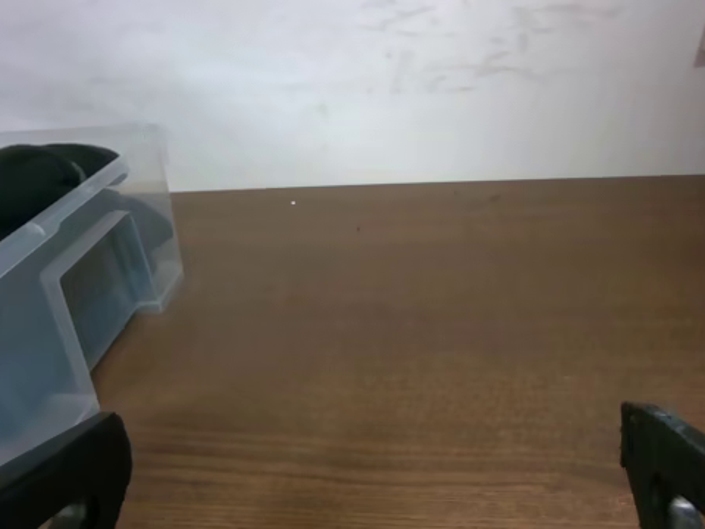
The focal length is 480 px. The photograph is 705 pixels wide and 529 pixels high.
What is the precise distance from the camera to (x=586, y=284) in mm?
402

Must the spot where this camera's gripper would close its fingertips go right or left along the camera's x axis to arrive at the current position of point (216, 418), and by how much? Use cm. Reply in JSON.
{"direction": "left", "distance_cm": 8.8}

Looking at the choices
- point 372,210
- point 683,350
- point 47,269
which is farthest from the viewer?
point 372,210

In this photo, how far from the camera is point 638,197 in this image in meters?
0.54

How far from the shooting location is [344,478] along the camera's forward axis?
10.40 inches

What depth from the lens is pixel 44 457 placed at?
0.240 ft

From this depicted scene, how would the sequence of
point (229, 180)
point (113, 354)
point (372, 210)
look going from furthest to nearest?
point (229, 180) → point (372, 210) → point (113, 354)

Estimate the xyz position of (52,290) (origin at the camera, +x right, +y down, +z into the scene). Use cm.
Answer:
(-17.2, 1.5, 27.2)

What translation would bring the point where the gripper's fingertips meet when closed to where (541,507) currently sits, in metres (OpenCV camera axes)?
(0.096, 0.090, 0.147)

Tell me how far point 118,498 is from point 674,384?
1.091ft

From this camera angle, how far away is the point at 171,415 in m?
0.31

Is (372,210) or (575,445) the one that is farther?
(372,210)

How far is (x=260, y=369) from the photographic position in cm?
34.2

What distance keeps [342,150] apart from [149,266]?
11.61 inches

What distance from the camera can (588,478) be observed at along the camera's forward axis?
0.830 feet

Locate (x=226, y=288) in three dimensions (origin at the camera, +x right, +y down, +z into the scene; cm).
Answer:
(-11.4, 2.2, 43.4)

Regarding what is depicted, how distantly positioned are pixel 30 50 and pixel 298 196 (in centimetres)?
36.0

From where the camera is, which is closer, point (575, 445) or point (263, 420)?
point (575, 445)

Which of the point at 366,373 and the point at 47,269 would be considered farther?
the point at 366,373

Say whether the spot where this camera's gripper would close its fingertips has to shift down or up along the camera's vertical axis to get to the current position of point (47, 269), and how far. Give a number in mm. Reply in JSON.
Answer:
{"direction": "up", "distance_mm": 32}

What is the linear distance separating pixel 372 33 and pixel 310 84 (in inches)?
3.58

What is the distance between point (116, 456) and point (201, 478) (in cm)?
20.7

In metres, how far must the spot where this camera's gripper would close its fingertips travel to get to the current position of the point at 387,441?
0.20

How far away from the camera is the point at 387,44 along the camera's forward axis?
0.53 m

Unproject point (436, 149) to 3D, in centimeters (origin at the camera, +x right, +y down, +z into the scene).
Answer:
(10.5, -14.3, 58.9)

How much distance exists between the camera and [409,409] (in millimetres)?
302

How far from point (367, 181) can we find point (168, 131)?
26.2cm
